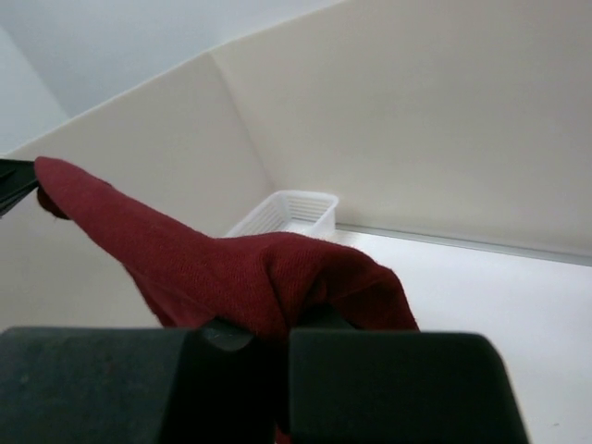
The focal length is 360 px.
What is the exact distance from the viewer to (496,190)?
72.3 centimetres

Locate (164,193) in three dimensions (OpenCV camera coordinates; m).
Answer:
(-0.344, -0.063, 0.889)

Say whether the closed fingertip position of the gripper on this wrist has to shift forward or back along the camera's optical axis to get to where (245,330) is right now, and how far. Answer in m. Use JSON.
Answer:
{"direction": "back", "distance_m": 0.071}

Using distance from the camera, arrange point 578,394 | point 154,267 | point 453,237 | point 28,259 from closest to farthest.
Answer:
point 154,267
point 578,394
point 28,259
point 453,237

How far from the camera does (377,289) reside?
0.132 metres

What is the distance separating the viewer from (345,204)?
101.8 cm

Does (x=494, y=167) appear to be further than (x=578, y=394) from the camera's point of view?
Yes

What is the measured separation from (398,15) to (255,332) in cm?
67.1

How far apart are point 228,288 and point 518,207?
760 mm

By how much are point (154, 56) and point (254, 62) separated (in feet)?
1.562

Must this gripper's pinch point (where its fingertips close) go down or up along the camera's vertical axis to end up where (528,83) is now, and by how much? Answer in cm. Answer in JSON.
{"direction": "up", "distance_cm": 23.3}

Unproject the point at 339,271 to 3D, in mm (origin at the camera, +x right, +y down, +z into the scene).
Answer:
(12, 17, 118)

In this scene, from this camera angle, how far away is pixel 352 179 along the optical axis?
3.073 ft

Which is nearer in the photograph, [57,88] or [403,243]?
[403,243]

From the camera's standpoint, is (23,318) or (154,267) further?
(23,318)

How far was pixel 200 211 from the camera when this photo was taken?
971 mm

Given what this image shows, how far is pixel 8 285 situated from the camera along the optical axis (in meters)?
0.672

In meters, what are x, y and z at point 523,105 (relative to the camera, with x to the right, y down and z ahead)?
(0.360, -0.187, 0.591)

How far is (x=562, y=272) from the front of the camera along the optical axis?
676 mm

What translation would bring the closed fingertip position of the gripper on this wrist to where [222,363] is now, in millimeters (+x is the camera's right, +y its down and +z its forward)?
(-4, -1, -104)

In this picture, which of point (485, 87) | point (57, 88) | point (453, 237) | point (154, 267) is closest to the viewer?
point (154, 267)

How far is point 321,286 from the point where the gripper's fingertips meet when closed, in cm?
4.3

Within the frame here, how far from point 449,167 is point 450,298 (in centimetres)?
26.5

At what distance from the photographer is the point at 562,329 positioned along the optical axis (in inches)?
23.26

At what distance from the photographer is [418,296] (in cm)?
75.3

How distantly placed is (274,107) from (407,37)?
395 millimetres

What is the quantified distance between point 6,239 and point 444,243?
2.951 ft
